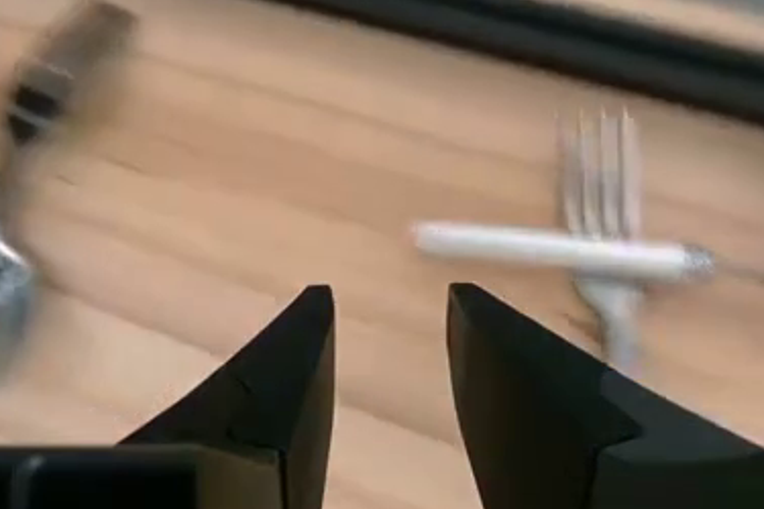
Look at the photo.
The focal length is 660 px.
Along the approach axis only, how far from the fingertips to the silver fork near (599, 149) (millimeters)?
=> Approx. 129 millimeters.
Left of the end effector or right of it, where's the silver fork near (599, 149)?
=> Right.
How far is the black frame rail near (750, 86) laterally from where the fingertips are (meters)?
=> Right 0.129 meters.
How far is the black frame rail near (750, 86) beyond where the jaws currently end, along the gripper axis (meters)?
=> Approx. 0.124 meters.
